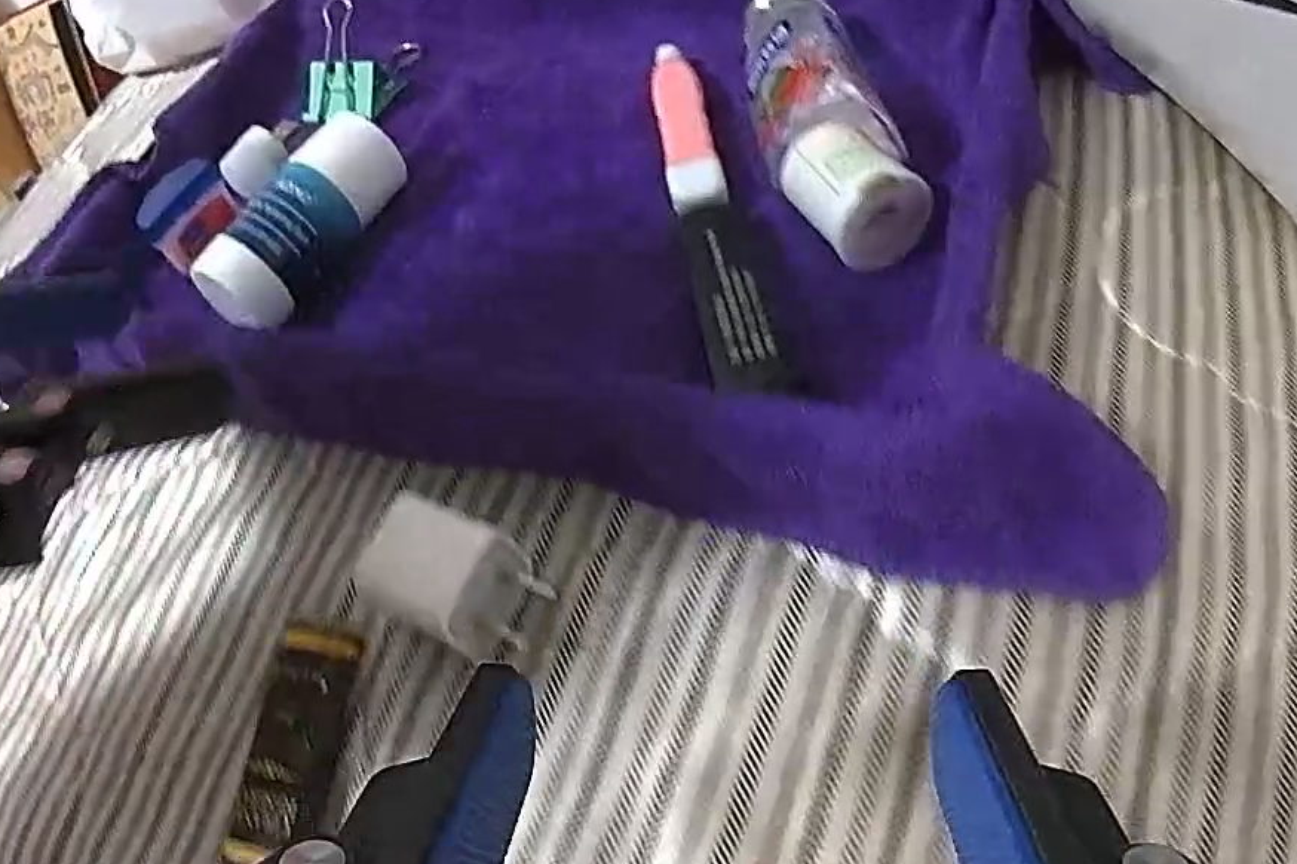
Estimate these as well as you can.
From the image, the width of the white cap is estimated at 1.0in.
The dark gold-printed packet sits 7.3in from the camera.
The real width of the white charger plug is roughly 1.0in.
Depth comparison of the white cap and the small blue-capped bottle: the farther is the small blue-capped bottle.
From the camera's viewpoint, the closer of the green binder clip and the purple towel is the purple towel.
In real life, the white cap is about 1.6in long.
